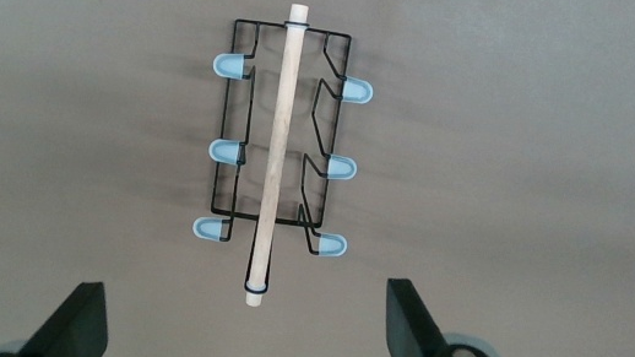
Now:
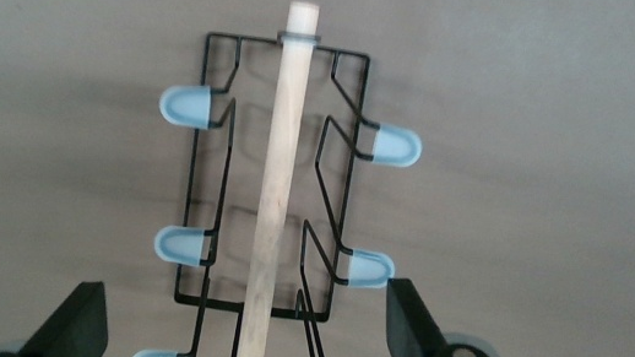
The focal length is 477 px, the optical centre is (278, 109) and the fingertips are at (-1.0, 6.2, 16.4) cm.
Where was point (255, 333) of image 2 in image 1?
[267, 221]
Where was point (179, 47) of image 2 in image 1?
[215, 30]
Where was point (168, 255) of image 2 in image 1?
[216, 157]
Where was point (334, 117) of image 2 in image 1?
[325, 79]
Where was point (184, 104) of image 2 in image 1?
[228, 65]
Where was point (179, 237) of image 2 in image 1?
[224, 146]
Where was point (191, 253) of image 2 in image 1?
[231, 155]
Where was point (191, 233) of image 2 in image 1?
[231, 144]
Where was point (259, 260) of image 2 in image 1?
[271, 175]
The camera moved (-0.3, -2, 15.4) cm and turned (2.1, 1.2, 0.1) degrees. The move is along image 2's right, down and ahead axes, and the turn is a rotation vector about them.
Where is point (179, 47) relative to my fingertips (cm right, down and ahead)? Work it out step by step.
Match in image 1: (215, 30)
Lens distortion: small
With the camera's turn undone = (215, 30) rotated by (-2.1, -1.2, -0.1) degrees = (205, 48)
Parallax in x = 205 - 179 = 26 px
Pixels from centre = 205 - 278 = -73 px
Depth = (focal length × move right - pixels from centre × move ahead) / parallax = (477 × (-0.3) - (-73) × 15.4) / 26 = (-143.1 - (-1124.2)) / 26 = 981.1 / 26 = 37.7 cm
Right of the camera = (x - centre x) × depth / focal length = (179 - 278) × 37.7 / 477 = -7.8 cm
Down from the camera = (y - centre y) × depth / focal length = (47 - 109) × 37.7 / 477 = -4.9 cm
From the fingertips = (right, down, depth) - fingertips = (-7.8, -4.9, 37.7) - (-1.0, 6.2, 16.4) = (-6.8, -11.1, 21.3) cm
If I closed now, would that point be between the fingertips? no
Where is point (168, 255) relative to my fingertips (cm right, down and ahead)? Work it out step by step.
Match in image 1: (216, 157)
Lens distortion: small
With the camera's turn undone = (216, 157) rotated by (-2.1, -1.2, -0.1) degrees = (206, 175)
Parallax in y = 175 - 255 = -80 px
Pixels from centre = 175 - 109 = 66 px
Depth = (focal length × move down - pixels from centre × move ahead) / parallax = (477 × (-2) - 66 × 15.4) / (-80) = (-954 - 1016.4) / (-80) = -1970.4 / (-80) = 24.6 cm
Right of the camera = (x - centre x) × depth / focal length = (168 - 278) × 24.6 / 477 = -5.7 cm
Down from the camera = (y - centre y) × depth / focal length = (255 - 109) × 24.6 / 477 = 7.5 cm
From the fingertips = (right, down, depth) - fingertips = (-5.7, 7.5, 24.6) - (-1.0, 6.2, 16.4) = (-4.7, 1.3, 8.2) cm
If I closed now, would that point be between the fingertips? no
